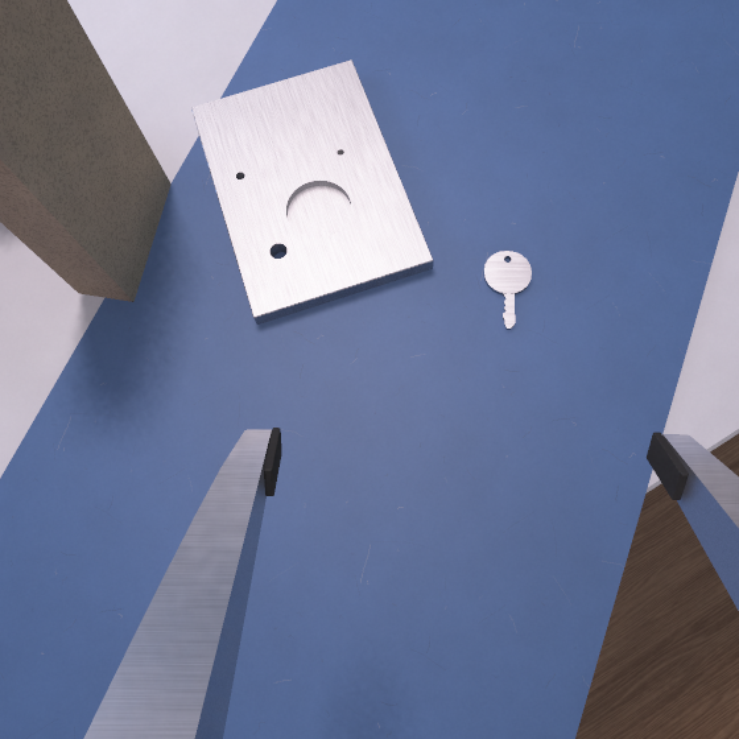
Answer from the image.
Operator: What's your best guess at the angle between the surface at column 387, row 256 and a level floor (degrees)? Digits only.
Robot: 0
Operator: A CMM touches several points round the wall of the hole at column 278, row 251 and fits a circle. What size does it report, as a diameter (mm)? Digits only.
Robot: 10
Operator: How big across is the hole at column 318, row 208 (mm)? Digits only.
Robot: 37
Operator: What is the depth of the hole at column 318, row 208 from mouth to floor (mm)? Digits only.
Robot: 5
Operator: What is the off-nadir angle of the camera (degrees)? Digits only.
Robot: 18
